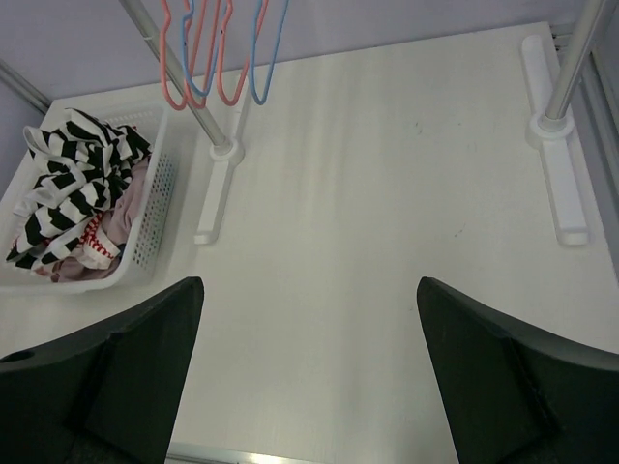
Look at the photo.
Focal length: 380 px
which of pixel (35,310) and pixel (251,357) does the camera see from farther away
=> pixel (35,310)
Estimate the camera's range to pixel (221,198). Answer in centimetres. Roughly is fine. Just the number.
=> 64
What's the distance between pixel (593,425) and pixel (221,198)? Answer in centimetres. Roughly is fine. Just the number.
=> 62
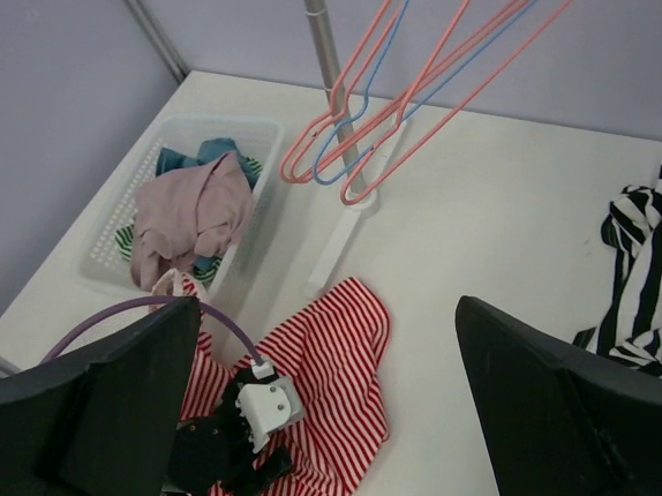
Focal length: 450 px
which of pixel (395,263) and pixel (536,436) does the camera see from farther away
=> pixel (395,263)
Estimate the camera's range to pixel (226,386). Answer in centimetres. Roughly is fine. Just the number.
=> 50
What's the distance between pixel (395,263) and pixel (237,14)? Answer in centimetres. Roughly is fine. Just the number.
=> 55
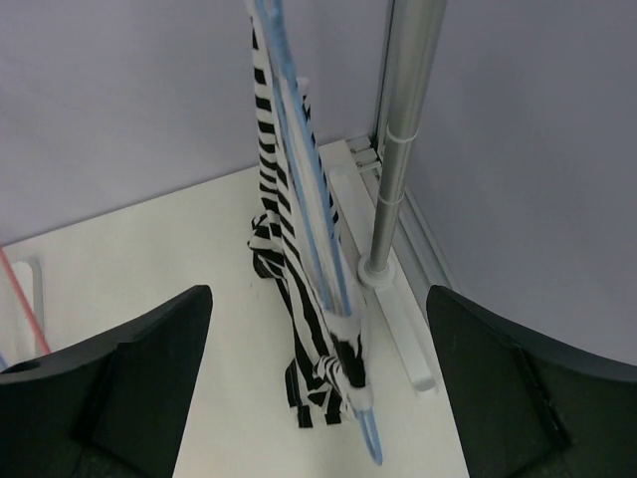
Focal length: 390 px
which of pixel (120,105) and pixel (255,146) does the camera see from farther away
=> pixel (255,146)
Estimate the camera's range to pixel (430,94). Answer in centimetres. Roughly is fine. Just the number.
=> 51
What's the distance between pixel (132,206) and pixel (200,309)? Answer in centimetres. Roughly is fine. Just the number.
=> 60
